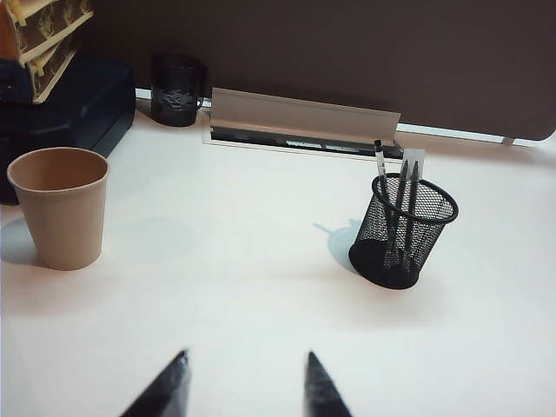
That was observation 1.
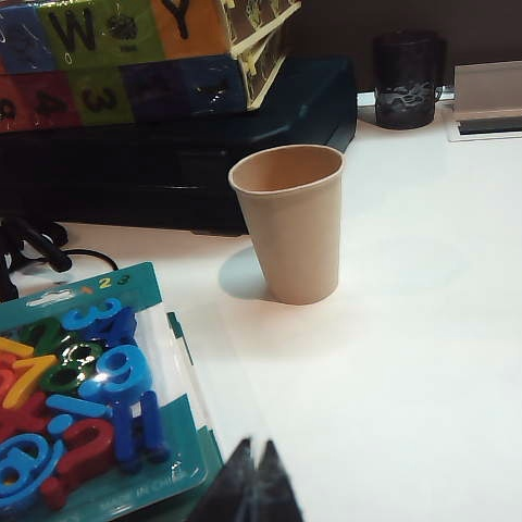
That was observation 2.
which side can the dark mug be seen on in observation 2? Right.
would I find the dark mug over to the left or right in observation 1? Left.
